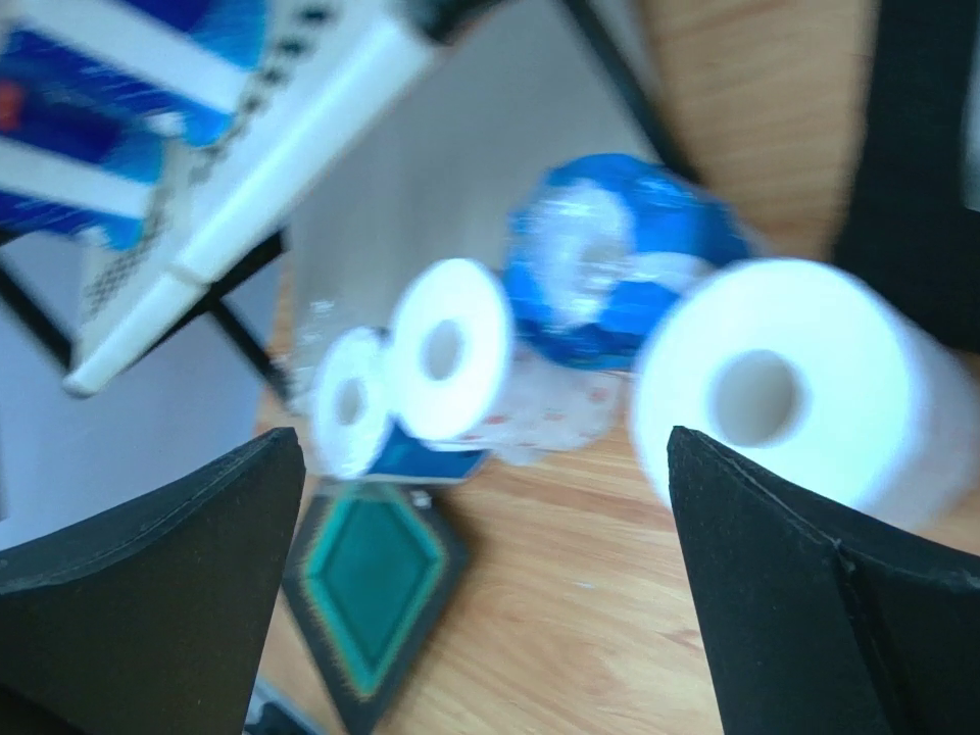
Tapping the plain white roll at (x=837, y=413) on its right side as the camera sees it: will that move the plain white roll at (x=837, y=413) away from the blue-wrapped roll at (x=606, y=268)?
No.
If the blue-wrapped roll at (x=606, y=268) were in the middle of the frame, which direction, left or right, would the camera turn to put the plain white roll at (x=837, y=413) there instead?
Right.
